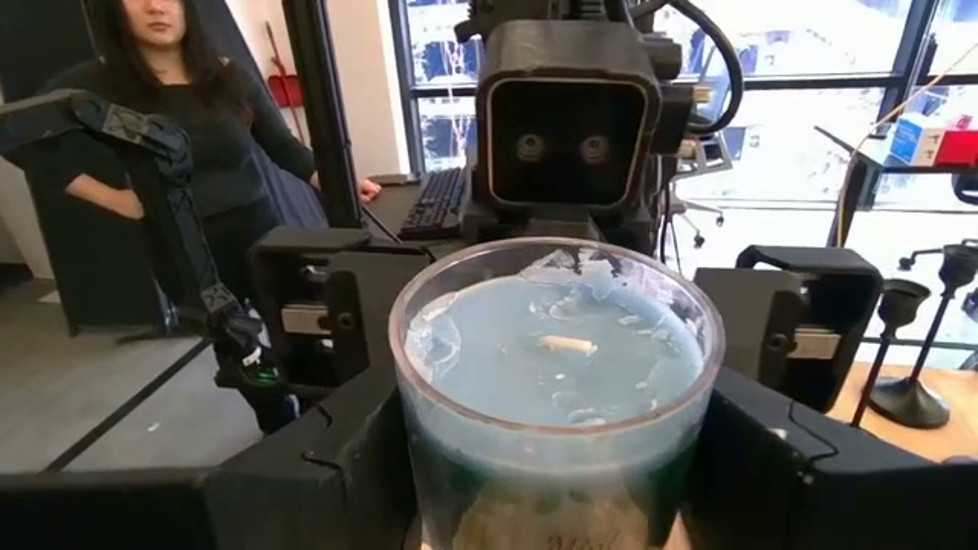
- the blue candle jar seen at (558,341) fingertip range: 2.9 centimeters
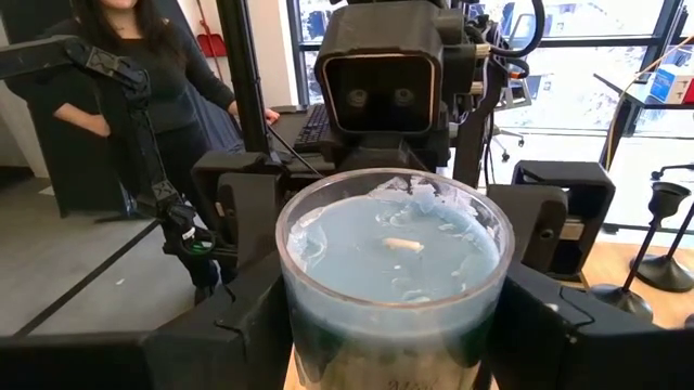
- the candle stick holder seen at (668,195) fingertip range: 39.8 centimeters
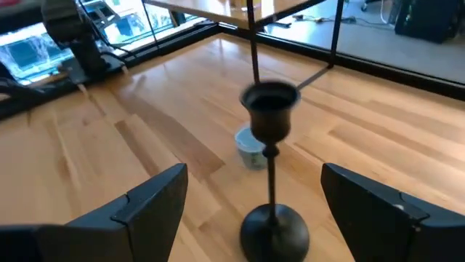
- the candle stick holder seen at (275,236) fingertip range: 13.6 centimeters
